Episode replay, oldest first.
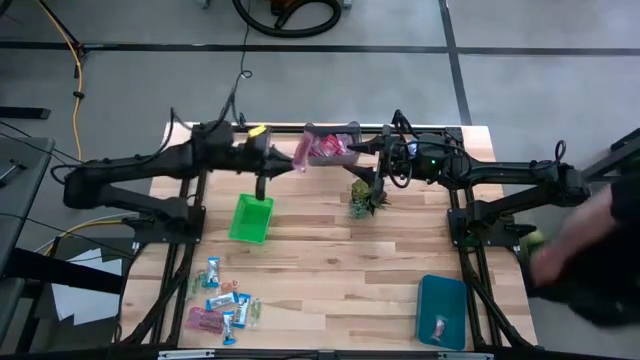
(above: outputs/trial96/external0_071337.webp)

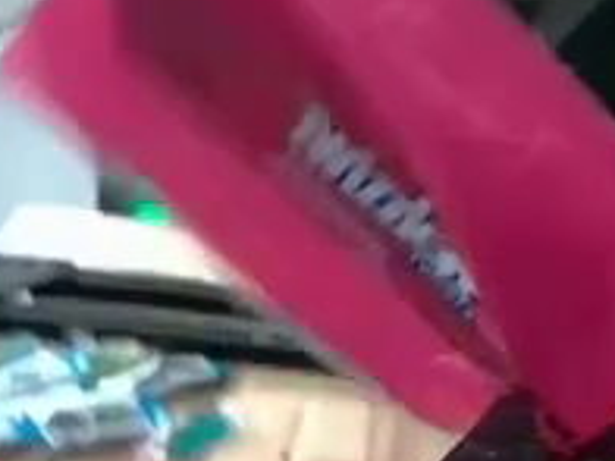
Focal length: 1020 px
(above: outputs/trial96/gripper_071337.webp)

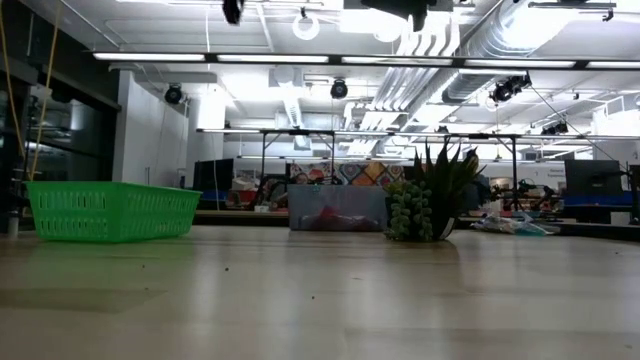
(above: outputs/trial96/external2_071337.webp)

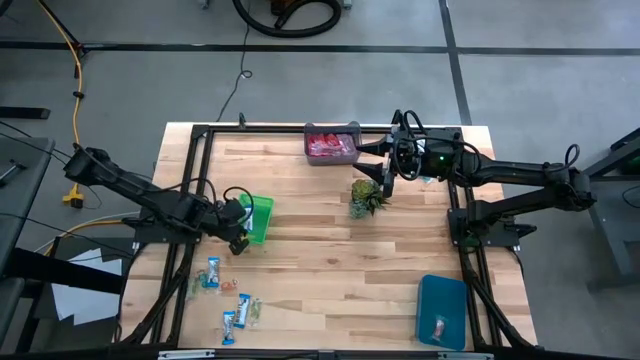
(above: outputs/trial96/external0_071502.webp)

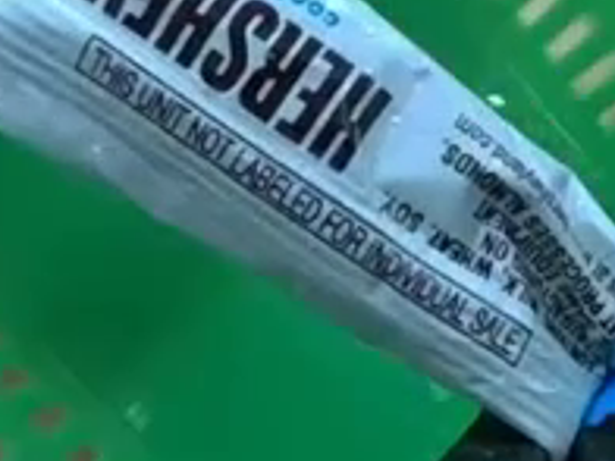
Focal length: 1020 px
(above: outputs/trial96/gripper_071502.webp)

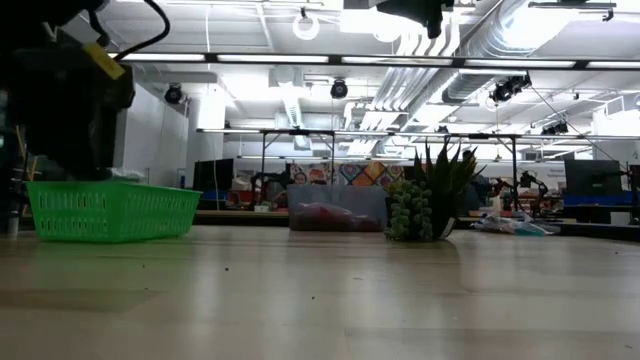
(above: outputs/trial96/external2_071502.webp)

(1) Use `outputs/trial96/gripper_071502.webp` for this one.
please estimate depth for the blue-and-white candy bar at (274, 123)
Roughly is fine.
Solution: 3 inches.
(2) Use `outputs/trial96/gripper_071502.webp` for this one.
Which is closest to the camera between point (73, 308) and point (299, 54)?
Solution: Point (299, 54).
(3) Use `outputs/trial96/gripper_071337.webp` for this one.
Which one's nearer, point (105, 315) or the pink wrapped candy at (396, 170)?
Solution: The pink wrapped candy at (396, 170).
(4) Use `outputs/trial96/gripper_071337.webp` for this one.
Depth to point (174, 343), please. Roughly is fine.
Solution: 28 inches.
